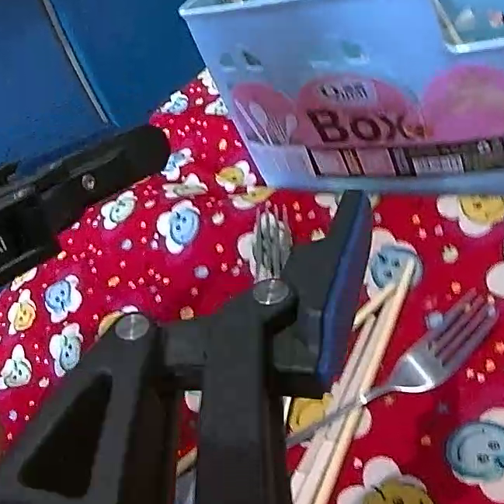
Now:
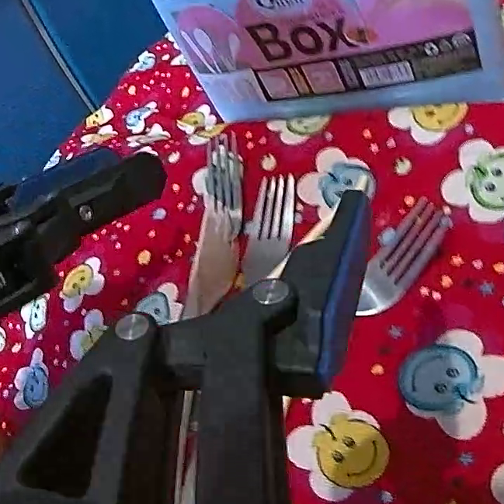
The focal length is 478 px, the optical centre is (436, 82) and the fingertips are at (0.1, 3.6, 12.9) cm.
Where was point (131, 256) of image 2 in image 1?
[172, 310]
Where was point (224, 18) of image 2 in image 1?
[284, 98]
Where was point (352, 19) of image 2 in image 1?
[413, 116]
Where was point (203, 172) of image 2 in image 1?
[249, 237]
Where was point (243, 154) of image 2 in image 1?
[292, 225]
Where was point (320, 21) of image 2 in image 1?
[381, 114]
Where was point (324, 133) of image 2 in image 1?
[373, 214]
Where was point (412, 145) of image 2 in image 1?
[460, 235]
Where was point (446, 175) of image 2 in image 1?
[491, 267]
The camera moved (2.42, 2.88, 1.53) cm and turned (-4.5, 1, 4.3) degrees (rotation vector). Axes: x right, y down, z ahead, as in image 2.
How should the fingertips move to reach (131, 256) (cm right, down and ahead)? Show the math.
Match in image 1: (172, 310)
Lens distortion: too large to triangulate
Estimated depth ≈ 21.5 cm
Right of the camera ≈ -17.2 cm
Down from the camera ≈ 9.8 cm
From the fingertips = (right, down, depth) - fingertips = (-17.2, 9.8, 21.5) - (0.1, 3.6, 12.9) = (-17.3, 6.2, 8.6) cm
Between the fingers? no
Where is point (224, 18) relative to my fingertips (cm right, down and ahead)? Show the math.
Match in image 1: (284, 98)
Lens distortion: too large to triangulate
Estimated depth ≈ 22.6 cm
Right of the camera ≈ -10.9 cm
Down from the camera ≈ -3.3 cm
From the fingertips = (right, down, depth) - fingertips = (-10.9, -3.3, 22.6) - (0.1, 3.6, 12.9) = (-11.0, -6.9, 9.7) cm
Between the fingers? no
